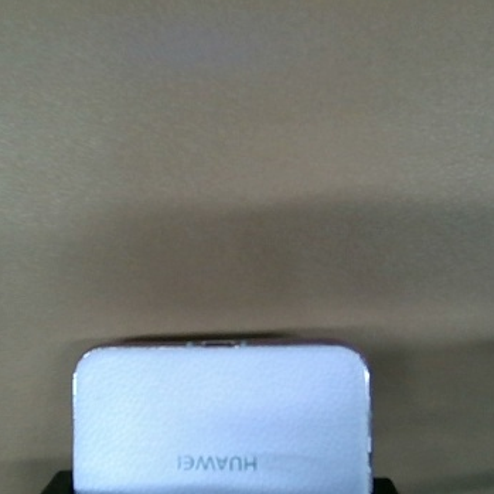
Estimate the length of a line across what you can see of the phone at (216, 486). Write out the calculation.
Actual size ≈ 7.5 cm
Opposite edges: (75, 488), (371, 485)
Size in pixels = sqrt((371 - 75)^2 + (488 - 485)^2) = 296 px
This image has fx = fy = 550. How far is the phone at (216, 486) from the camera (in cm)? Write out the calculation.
Depth = focal length * actual size / size in pixels = 550 * 7.5 / 296 = 13.9 cm
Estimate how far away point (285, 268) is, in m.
0.164
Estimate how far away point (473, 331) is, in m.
0.174
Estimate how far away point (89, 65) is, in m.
0.149
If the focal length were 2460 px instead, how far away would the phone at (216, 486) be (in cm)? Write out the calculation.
Depth = focal length * actual size / size in pixels = 2460 * 7.5 / 296 = 62.3 cm
